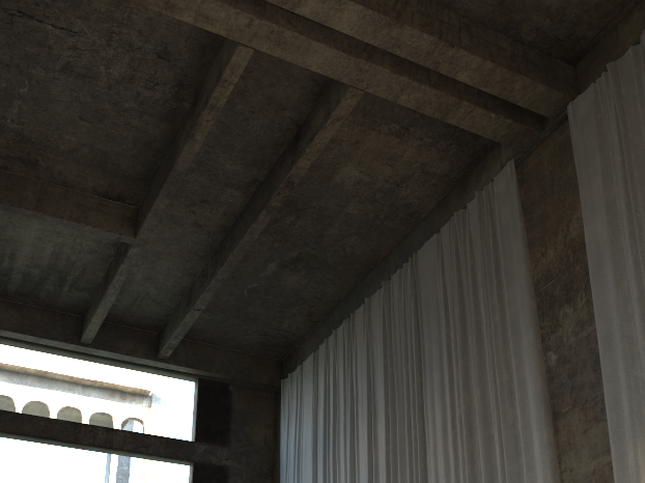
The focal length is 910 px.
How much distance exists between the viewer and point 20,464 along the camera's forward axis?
1647 inches

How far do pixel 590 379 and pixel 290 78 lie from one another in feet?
17.6

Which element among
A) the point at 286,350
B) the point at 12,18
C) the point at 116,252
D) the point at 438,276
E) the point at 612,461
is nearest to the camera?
the point at 612,461

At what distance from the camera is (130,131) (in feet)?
42.8

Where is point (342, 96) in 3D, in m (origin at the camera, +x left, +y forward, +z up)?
(-0.26, 11.68, 1.72)

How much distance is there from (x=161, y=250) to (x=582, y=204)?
7418 millimetres

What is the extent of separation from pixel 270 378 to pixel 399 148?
686 centimetres

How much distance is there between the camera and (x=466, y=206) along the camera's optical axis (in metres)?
13.2

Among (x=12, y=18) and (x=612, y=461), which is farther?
(x=12, y=18)

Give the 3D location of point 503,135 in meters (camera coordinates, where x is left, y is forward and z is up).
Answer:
(-2.35, 12.11, 1.36)

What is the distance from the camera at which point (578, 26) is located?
37.2 ft

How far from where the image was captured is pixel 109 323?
17.4 meters

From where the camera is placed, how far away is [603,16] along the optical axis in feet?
36.8

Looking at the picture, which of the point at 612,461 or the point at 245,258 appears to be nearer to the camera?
the point at 612,461

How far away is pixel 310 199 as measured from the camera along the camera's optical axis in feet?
46.7

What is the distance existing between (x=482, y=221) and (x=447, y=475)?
3.47 meters

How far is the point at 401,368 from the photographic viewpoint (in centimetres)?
1360

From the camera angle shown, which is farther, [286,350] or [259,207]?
[286,350]

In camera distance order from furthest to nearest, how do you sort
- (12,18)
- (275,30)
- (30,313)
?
1. (30,313)
2. (12,18)
3. (275,30)

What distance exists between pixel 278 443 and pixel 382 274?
456cm

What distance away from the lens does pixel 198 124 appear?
1209 centimetres

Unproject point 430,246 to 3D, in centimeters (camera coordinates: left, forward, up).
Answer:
(-161, 1374, -7)

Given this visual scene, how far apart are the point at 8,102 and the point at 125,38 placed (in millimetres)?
2035
